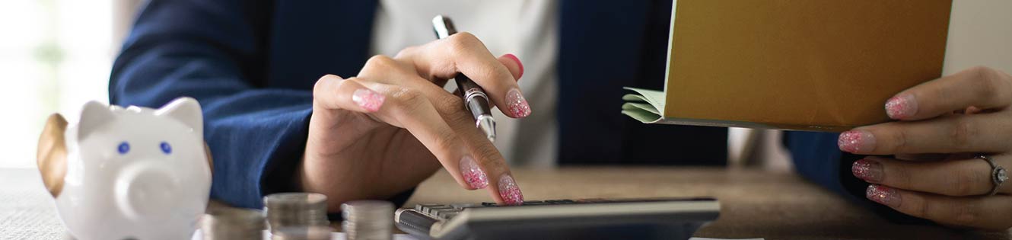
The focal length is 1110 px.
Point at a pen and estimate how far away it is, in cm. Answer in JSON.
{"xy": [469, 86], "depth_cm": 63.3}
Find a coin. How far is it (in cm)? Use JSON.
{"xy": [296, 209], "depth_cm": 50.5}
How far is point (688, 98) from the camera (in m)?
0.592
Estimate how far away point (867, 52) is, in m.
0.637
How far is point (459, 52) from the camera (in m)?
0.635
